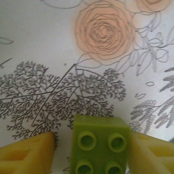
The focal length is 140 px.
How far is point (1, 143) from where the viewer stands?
0.305 ft

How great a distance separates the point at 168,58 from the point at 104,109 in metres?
0.06

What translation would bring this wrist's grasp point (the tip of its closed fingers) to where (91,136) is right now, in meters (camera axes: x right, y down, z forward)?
(0.001, -0.008, -0.018)

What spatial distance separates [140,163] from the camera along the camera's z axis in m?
0.07

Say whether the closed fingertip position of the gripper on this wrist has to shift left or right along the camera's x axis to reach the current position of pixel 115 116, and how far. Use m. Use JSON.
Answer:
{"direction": "right", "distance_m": 0.018}

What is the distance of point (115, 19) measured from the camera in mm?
92

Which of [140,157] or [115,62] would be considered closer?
[140,157]

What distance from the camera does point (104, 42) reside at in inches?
3.64

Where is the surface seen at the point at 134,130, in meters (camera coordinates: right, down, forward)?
(0.033, 0.030, 0.097)

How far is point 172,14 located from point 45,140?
113 mm

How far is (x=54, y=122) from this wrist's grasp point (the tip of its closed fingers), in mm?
25

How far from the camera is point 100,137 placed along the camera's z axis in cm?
7.8

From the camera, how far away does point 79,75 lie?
0.09 m

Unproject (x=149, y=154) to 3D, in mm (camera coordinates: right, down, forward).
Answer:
(28, 30, 62)

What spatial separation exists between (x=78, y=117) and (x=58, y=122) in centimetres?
1.6

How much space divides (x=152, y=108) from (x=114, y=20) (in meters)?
0.06

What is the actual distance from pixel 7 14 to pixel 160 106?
0.386ft

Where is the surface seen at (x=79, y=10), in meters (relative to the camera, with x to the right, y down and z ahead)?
(-0.005, -0.049, 0.091)

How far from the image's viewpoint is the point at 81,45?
0.09 m

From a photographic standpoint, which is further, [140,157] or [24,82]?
[24,82]

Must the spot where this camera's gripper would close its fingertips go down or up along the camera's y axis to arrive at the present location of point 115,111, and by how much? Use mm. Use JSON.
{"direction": "up", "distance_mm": 18}

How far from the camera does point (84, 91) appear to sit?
9.4 cm

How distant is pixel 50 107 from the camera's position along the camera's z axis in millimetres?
93

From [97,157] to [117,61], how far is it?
2.37 inches

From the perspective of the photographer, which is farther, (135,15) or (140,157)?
(135,15)
